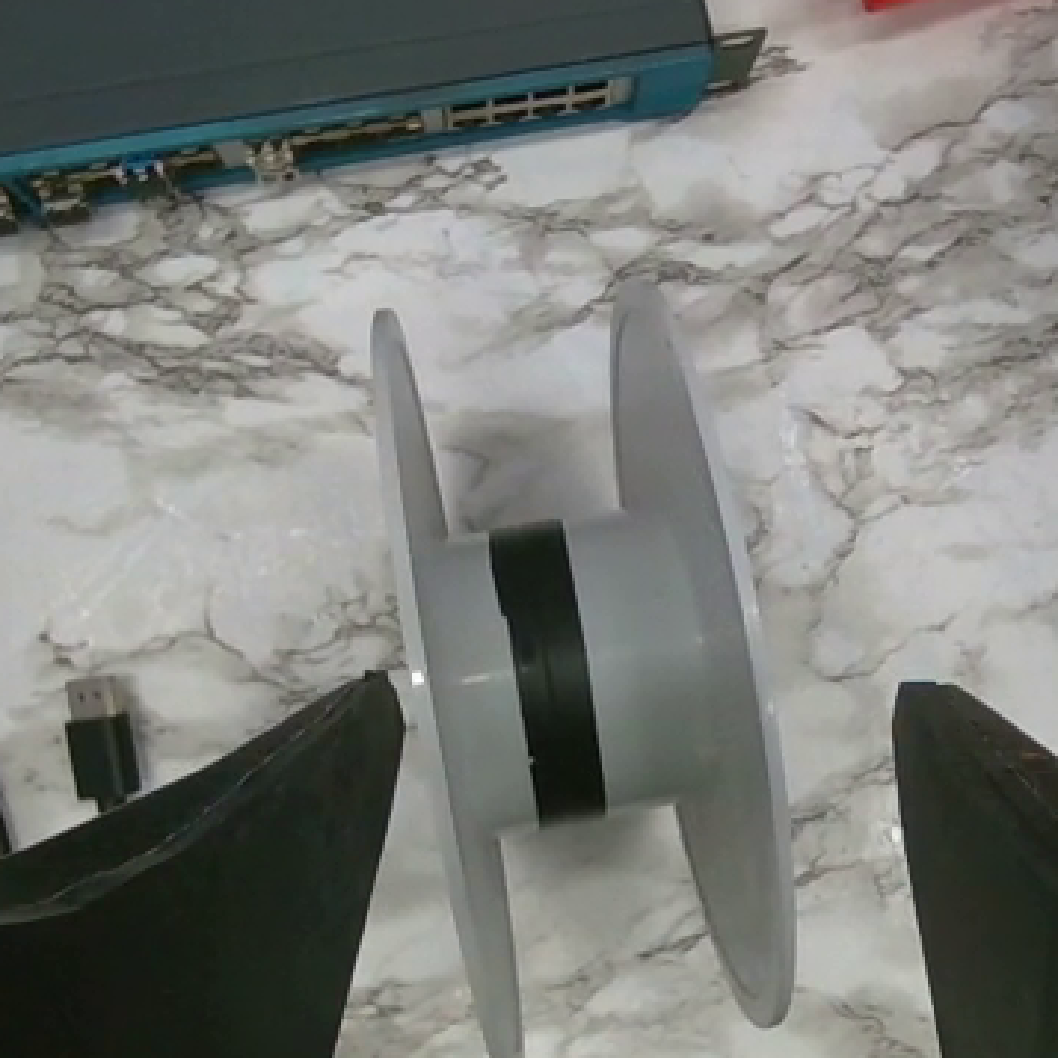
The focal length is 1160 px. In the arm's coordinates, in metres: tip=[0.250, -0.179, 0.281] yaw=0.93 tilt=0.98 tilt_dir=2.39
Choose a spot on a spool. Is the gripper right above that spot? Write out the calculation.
Spool: at (588, 680)
Spot straight below the gripper: (588, 698)
Gap right in the picture: about 0.000 m
Gap up in the picture: about 0.004 m
Picture right, in the arm's axes = (cos(yaw), sin(yaw)) = (cos(0.93), sin(0.93)) = (0.598, 0.802)
Picture up, in the arm's axes = (-sin(yaw), cos(yaw)) = (-0.802, 0.598)
Move = gap right * picture right + gap up * picture up = 0.000 * (0.598, 0.802) + 0.004 * (-0.802, 0.598) = (-0.003, 0.002) m
New position = tip + move = (0.250, -0.179) + (-0.003, 0.002) = (0.247, -0.177) m
Length of the move = sqrt((-0.003)^2 + 0.002^2) = 0.004 m
Lined up (within 0.02 m)? 0.004 < 0.02, so yes
